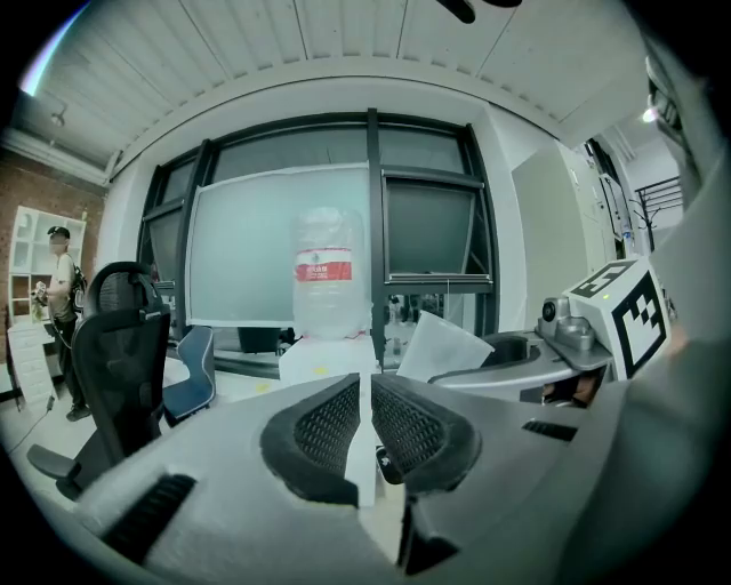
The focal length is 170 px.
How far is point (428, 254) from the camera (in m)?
1.329
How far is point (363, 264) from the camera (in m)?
0.600
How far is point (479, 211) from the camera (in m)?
1.204
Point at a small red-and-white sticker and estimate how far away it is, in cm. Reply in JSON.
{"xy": [321, 265], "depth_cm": 50.8}
